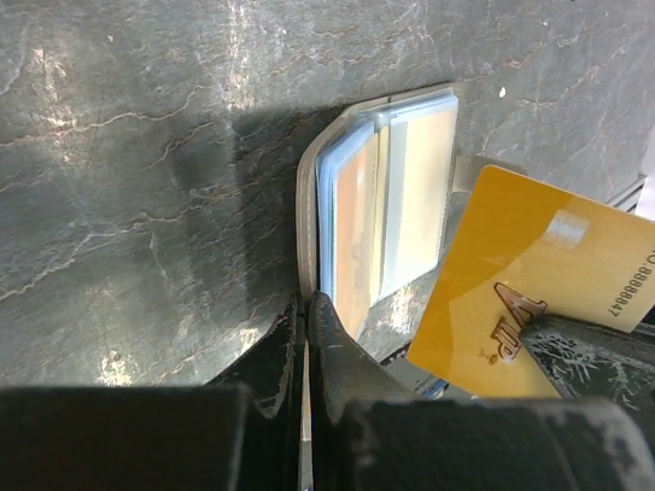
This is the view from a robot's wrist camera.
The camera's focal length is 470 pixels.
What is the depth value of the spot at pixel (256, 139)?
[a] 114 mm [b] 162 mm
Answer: [b] 162 mm
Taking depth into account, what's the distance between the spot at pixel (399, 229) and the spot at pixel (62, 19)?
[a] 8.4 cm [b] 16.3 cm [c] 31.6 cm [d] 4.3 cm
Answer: [b] 16.3 cm
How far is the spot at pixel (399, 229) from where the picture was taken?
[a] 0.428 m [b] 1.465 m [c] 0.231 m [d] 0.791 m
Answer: [c] 0.231 m
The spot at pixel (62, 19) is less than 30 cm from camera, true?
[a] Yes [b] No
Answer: [a] Yes
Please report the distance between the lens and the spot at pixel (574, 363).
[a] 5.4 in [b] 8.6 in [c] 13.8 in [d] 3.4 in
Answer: [a] 5.4 in
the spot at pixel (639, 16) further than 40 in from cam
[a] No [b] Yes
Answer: [a] No
